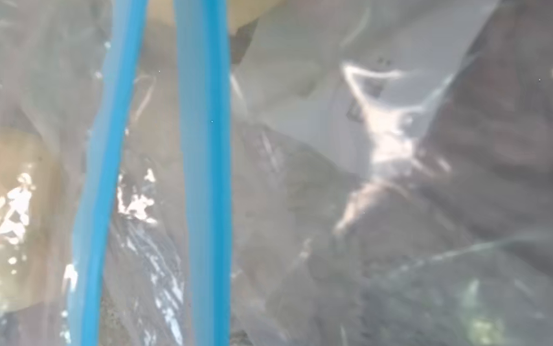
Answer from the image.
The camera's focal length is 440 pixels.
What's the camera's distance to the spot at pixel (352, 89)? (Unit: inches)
4.8 in
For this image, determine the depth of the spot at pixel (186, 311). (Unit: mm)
142 mm
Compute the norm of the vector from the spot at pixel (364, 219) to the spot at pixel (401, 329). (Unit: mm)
25 mm
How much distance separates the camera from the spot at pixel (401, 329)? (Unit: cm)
10.9 cm
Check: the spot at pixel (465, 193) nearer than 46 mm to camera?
no
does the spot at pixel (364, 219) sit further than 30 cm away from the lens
no
